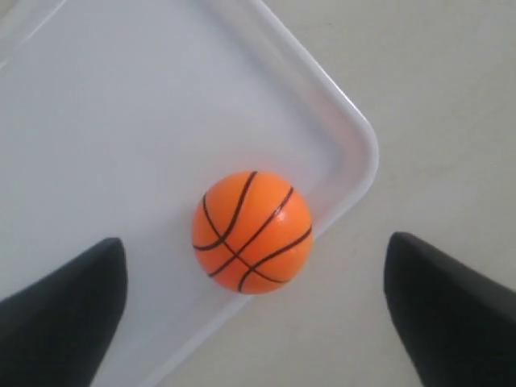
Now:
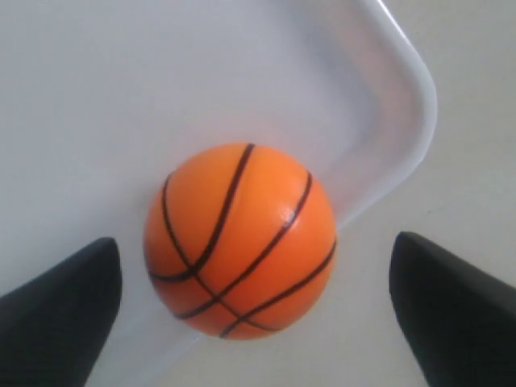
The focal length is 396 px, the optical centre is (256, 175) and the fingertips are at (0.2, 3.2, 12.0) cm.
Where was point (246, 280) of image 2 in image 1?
[254, 242]
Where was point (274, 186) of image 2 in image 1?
[269, 191]
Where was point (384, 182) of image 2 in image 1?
[349, 199]
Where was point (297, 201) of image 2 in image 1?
[283, 199]
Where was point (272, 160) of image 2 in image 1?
[268, 179]
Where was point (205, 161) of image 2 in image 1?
[227, 181]
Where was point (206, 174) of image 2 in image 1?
[228, 187]
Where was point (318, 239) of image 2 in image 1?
[298, 221]
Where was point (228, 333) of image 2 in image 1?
[243, 282]
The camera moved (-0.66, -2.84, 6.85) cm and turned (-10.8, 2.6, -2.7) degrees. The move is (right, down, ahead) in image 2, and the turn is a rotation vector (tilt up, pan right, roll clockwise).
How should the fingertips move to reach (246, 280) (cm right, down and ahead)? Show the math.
In image 1: (254, 242)
Lens distortion: small
Corrected for the turn = (254, 242) rotated by (10.8, -2.6, 2.7) degrees = (235, 166)
Disparity in y = 166 - 280 = -114 px
Pixels from centre = 166 - 175 = -9 px
Depth = (focal length * move down - pixels from centre * move ahead) / disparity = (396 * (-2.84) - (-9) * 6.85) / (-114) = (-1124.64 - (-61.65)) / (-114) = -1062.99 / (-114) = 9.3 cm
Right of the camera = (x - centre x) * depth / focal length = (246 - 256) * 9.3 / 396 = -0.2 cm
Down from the camera = (y - centre y) * depth / focal length = (280 - 175) * 9.3 / 396 = 2.5 cm
Offset = (right, down, depth) - fingertips = (-0.2, 2.5, 9.3) - (0.2, 3.2, 12.0) = (-0.4, -0.7, -2.7) cm
Between the fingers? maybe
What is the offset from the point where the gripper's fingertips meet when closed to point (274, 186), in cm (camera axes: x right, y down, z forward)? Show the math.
In image 1: (269, 191)
Lens distortion: small
Corrected for the turn = (269, 191) rotated by (10.8, -2.6, 2.7) degrees = (252, 116)
Disparity in y = 116 - 186 = -70 px
Pixels from centre = 116 - 175 = -59 px
Depth = (focal length * move down - pixels from centre * move ahead) / disparity = (396 * (-2.84) - (-59) * 6.85) / (-70) = (-1124.64 - (-404.15)) / (-70) = -720.49 / (-70) = 10.3 cm
Right of the camera = (x - centre x) * depth / focal length = (274 - 256) * 10.3 / 396 = 0.5 cm
Down from the camera = (y - centre y) * depth / focal length = (186 - 175) * 10.3 / 396 = 0.3 cm
Offset = (right, down, depth) - fingertips = (0.5, 0.3, 10.3) - (0.2, 3.2, 12.0) = (0.3, -2.9, -1.7) cm
Between the fingers? no
